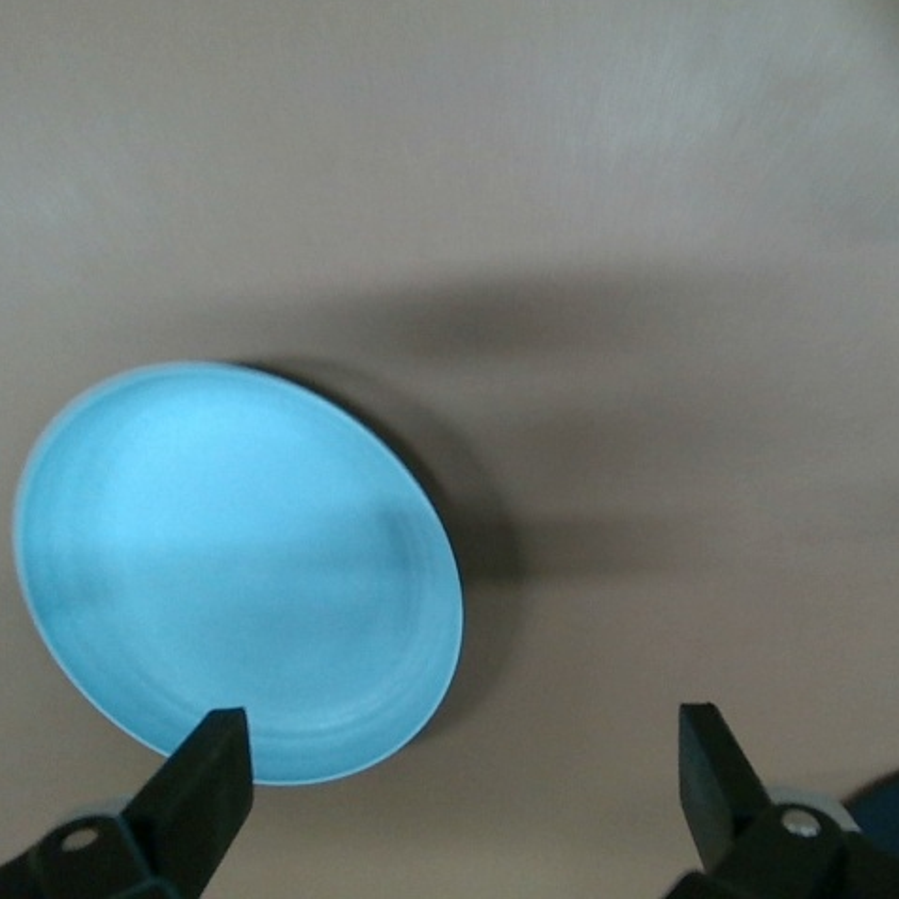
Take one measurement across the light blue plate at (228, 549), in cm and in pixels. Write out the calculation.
Physical size ~ 20.3 cm
Opposite edges: (17, 502), (461, 638)
Size in the image = sqrt((461 - 17)**2 + (638 - 502)**2) = 464 px
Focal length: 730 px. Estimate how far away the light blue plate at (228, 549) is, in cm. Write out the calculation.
Distance from the camera = focal length * physical size / size in the image = 730 * 20.3 / 464 = 31.9 cm
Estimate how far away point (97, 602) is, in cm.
34.3
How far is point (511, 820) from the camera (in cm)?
35.8
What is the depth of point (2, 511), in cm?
34.3
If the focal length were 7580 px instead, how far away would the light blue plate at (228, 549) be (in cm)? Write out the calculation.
Distance from the camera = focal length * physical size / size in the image = 7580 * 20.3 / 464 = 331.6 cm
